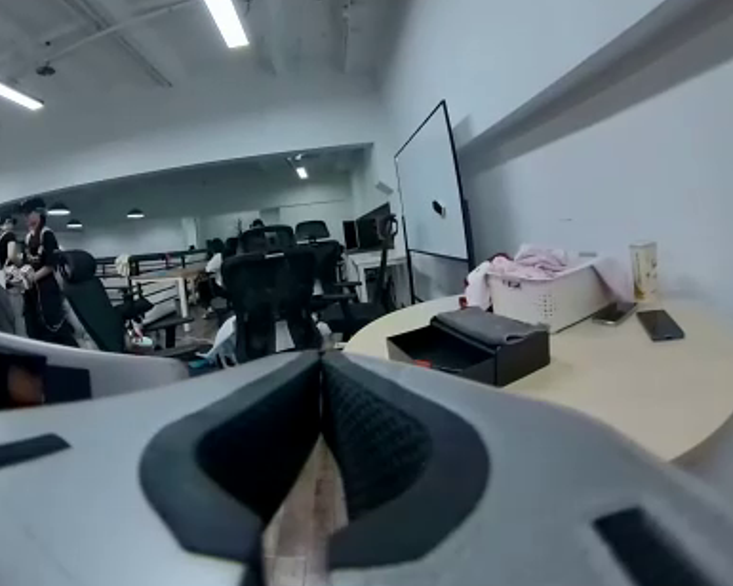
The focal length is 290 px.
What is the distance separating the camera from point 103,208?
3.708 metres

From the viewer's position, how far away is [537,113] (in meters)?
1.025

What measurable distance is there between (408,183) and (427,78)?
835mm

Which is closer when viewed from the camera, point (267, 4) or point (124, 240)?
point (267, 4)

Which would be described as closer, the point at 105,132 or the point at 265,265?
the point at 265,265

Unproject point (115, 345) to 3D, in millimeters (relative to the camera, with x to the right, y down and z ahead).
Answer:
(-1143, 321, 1075)

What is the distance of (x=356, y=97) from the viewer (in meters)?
2.972

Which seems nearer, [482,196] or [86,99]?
[482,196]

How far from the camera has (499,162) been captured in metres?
1.421

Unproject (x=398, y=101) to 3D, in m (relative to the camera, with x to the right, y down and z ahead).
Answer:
(0.375, -1.823, 2.379)

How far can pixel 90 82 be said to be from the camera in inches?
79.58

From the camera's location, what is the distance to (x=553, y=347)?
0.626 m

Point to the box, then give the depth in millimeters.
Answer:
[478, 352], 564 millimeters

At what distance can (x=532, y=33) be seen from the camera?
725 mm

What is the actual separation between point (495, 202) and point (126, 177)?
13.984 ft

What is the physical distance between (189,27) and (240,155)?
5.181 feet

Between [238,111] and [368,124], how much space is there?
1.658 m

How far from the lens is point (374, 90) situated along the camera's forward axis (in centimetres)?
298.2
